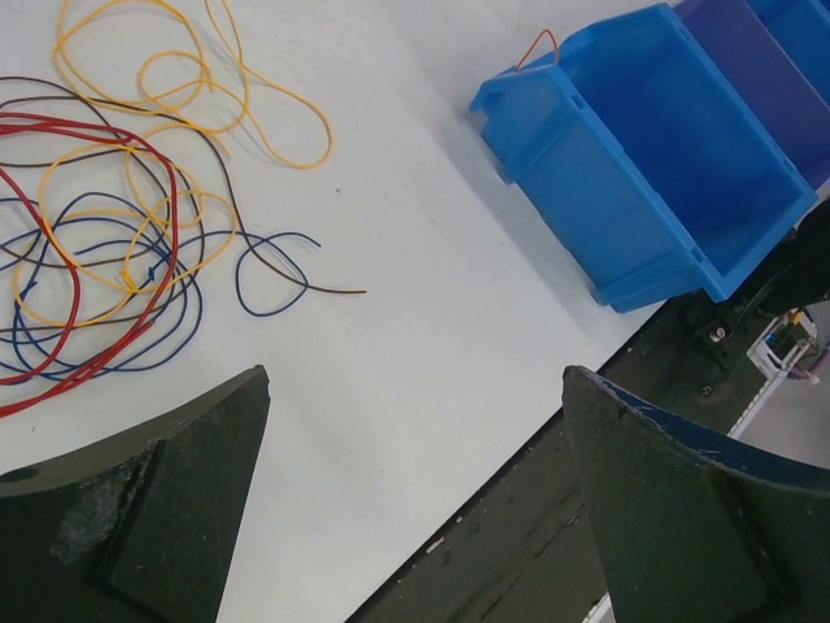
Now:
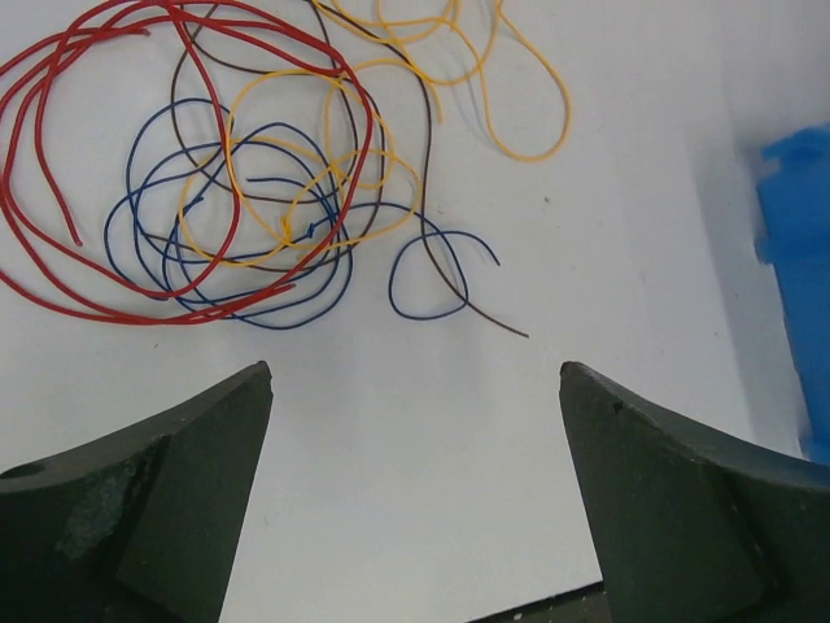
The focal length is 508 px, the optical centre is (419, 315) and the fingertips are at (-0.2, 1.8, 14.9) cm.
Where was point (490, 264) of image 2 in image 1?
[313, 249]
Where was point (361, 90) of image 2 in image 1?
[154, 150]
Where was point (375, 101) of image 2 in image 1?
[169, 157]
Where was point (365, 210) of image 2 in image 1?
[193, 244]
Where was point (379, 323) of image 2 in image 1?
[241, 330]
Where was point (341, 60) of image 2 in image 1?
[128, 133]
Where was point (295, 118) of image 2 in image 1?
[101, 190]
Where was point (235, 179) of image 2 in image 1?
[65, 254]
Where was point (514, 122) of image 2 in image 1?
[289, 143]
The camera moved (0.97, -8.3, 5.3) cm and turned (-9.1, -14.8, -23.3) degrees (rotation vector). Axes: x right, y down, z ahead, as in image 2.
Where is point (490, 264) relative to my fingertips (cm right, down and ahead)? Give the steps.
Same point in image 1: (313, 249)
Lens distortion: small
Corrected for the turn = (313, 249) rotated by (9.1, 14.8, 23.3) degrees = (493, 156)
Parallax in y = 156 − 264 = -108 px
Pixels from centre = 156 − 315 = -159 px
Depth = (focal length × move down − pixels from centre × move ahead) / parallax = (508 × (-8.3) − (-159) × 5.3) / (-108) = (-4216.4 − (-842.7)) / (-108) = -3373.7 / (-108) = 31.2 cm
Right of the camera = (x − centre x) × depth / focal length = (490 − 419) × 31.2 / 508 = 4.4 cm
Down from the camera = (y − centre y) × depth / focal length = (264 − 315) × 31.2 / 508 = -3.1 cm
From the fingertips = (right, down, depth) − fingertips = (4.4, -3.1, 31.2) − (-0.2, 1.8, 14.9) = (4.6, -4.9, 16.3) cm
Between the fingers? no
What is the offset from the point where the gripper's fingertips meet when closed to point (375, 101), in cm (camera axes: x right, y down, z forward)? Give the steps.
Same point in image 1: (169, 157)
Lens distortion: small
Corrected for the turn = (169, 157) rotated by (9.1, 14.8, 23.3) degrees = (397, 18)
Parallax in y = 18 − 101 = -83 px
Pixels from centre = 18 − 315 = -297 px
Depth = (focal length × move down − pixels from centre × move ahead) / parallax = (508 × (-8.3) − (-297) × 5.3) / (-83) = (-4216.4 − (-1574.1)) / (-83) = -2642.3 / (-83) = 31.8 cm
Right of the camera = (x − centre x) × depth / focal length = (375 − 419) × 31.8 / 508 = -2.8 cm
Down from the camera = (y − centre y) × depth / focal length = (101 − 315) × 31.8 / 508 = -13.4 cm
From the fingertips = (right, down, depth) − fingertips = (-2.8, -13.4, 31.8) − (-0.2, 1.8, 14.9) = (-2.6, -15.2, 16.9) cm
Between the fingers? no
